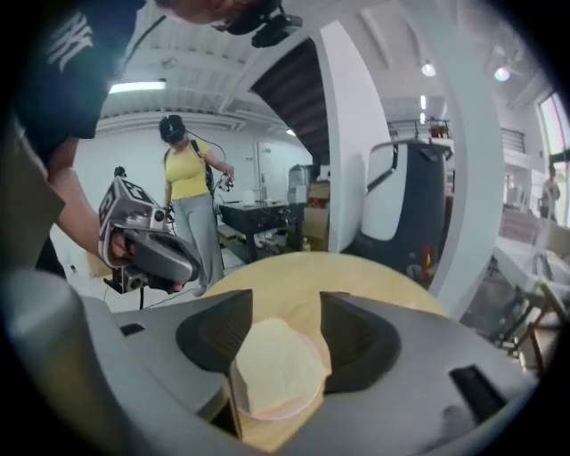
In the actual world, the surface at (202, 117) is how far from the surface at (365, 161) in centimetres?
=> 304.7 cm
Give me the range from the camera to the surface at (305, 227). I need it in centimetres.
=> 116.7 cm
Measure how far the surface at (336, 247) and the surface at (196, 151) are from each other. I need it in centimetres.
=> 131.8 cm
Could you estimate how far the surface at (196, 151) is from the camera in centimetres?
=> 82.8 cm
